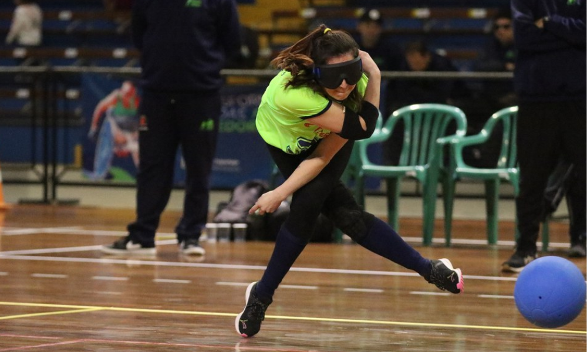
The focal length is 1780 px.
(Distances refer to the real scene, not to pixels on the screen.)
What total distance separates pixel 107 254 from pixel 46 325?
5234mm

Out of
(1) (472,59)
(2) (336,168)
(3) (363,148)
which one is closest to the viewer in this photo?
(2) (336,168)

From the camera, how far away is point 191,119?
12.5 m

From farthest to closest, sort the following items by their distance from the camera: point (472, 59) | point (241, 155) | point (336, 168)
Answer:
1. point (472, 59)
2. point (241, 155)
3. point (336, 168)

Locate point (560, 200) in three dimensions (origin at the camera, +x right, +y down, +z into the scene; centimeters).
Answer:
(203, 19, 1351)

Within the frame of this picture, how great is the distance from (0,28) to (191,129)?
21.1m

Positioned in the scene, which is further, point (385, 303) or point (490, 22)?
point (490, 22)

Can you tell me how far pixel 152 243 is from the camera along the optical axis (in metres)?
12.8

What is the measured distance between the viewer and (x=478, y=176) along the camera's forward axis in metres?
14.1

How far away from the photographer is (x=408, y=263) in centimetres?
757

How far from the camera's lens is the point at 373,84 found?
756 centimetres

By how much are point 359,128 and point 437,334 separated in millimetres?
932

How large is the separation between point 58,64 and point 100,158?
12.0 meters

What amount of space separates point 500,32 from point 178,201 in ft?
13.5

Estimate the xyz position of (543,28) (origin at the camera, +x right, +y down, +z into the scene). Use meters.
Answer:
(1.51, -0.89, 10.73)

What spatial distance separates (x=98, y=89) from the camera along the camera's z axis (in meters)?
19.7

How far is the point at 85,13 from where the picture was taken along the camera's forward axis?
32.2 meters

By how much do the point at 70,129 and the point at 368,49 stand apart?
488 cm

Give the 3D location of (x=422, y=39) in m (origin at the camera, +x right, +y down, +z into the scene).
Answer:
(2.01, -2.12, 27.62)

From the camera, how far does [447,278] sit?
7.52m

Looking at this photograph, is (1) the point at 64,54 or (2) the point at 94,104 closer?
(2) the point at 94,104

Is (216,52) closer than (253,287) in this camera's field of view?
No

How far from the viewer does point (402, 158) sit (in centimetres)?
1560
